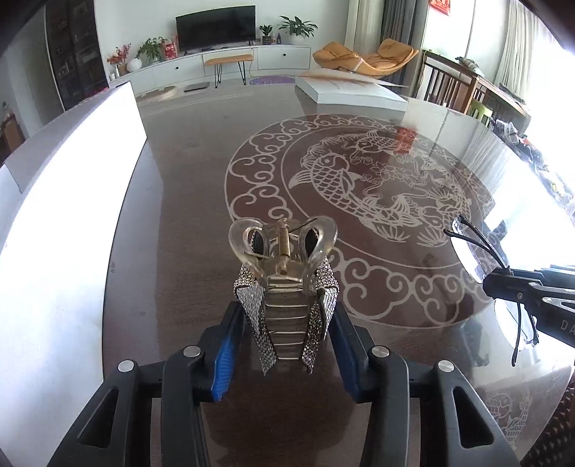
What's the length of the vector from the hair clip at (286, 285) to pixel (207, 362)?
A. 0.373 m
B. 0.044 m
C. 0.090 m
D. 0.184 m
B. 0.044 m

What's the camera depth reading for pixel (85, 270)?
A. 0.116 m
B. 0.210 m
A. 0.116 m

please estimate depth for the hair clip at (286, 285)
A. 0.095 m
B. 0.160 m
A. 0.095 m

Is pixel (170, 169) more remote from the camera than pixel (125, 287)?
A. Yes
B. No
A. Yes

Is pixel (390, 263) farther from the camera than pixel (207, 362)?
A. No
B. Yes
B. Yes

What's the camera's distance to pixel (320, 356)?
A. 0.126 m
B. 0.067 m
A. 0.126 m

